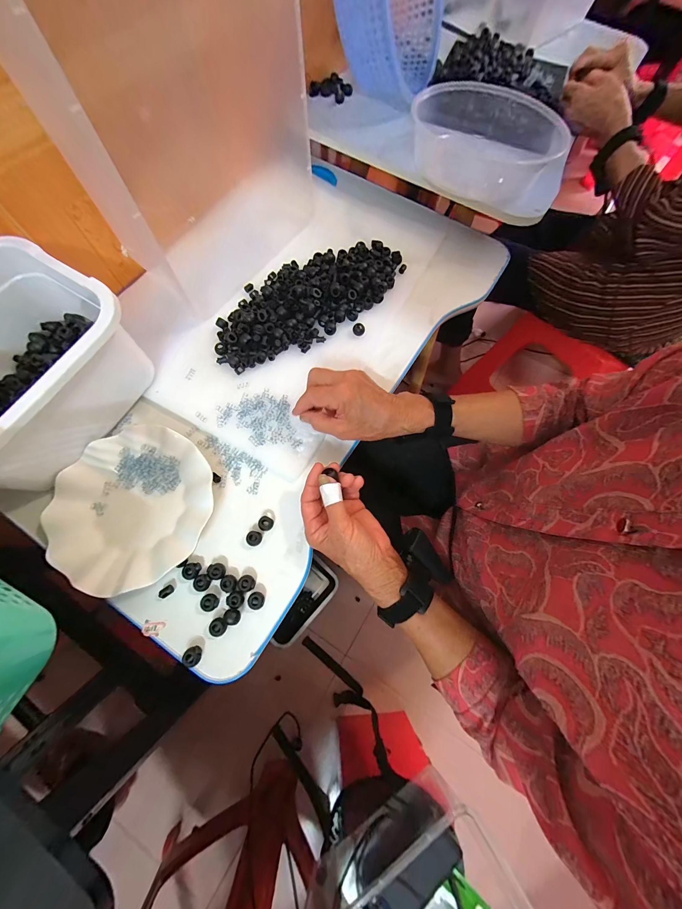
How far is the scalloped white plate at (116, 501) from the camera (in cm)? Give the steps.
Edge pixels: (126, 426), (126, 593)
Actual size ≈ 19.7 cm
Apparent size = 593 − 426 = 167 px
Focal length ≈ 300 px
Distance from the camera = focal length × actual size ÷ apparent size = 300 × 19.7 ÷ 167 = 35.4 cm
